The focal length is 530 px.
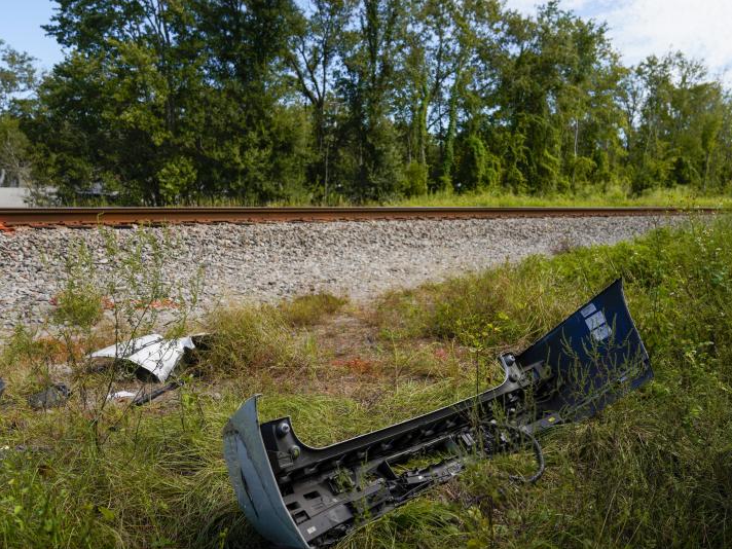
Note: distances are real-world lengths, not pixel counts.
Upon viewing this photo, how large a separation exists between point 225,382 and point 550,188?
92.2 ft

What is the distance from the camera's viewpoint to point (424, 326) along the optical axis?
603 cm

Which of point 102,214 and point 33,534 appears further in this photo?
point 102,214

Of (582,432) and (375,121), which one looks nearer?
(582,432)

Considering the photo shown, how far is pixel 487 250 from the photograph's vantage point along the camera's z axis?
10250 mm

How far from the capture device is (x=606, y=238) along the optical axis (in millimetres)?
12207

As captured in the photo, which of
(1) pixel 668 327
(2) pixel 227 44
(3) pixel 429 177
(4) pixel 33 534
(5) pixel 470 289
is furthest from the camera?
(3) pixel 429 177

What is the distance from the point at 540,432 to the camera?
139 inches

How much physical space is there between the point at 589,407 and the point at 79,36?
2350 centimetres

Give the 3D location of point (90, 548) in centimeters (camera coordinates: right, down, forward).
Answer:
(-121, 121, 238)

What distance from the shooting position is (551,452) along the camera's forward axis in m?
3.39

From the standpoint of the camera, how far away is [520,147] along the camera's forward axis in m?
29.7

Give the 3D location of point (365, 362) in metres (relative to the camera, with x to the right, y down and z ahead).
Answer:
(0.00, 0.85, 5.11)

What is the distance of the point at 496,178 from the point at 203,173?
1508cm

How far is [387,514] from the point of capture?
8.94 ft

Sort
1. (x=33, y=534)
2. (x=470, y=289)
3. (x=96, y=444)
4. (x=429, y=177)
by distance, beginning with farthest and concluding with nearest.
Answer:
(x=429, y=177), (x=470, y=289), (x=96, y=444), (x=33, y=534)

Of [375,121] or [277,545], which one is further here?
[375,121]

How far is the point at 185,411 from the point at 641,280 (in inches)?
221

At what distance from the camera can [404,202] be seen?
69.1 feet

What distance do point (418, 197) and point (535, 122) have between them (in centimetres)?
1281

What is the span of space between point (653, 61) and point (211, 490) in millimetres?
50094

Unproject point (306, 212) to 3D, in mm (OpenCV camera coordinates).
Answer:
(-1096, -1168, 9996)

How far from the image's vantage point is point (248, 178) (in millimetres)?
20357
